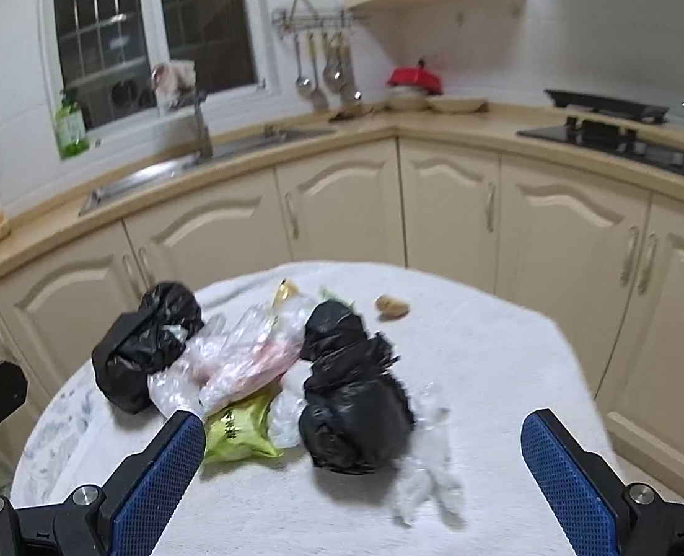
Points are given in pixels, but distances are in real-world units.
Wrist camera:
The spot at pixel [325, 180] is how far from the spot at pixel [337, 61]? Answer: About 825 mm.
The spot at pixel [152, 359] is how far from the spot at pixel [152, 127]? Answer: About 1260 mm.
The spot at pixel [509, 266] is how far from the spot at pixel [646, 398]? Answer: About 525 mm.
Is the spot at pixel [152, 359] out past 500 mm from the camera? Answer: No.
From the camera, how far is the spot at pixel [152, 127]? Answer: About 1232 mm.
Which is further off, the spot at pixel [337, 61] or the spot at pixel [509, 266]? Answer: The spot at pixel [337, 61].
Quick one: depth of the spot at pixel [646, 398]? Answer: About 690 mm.
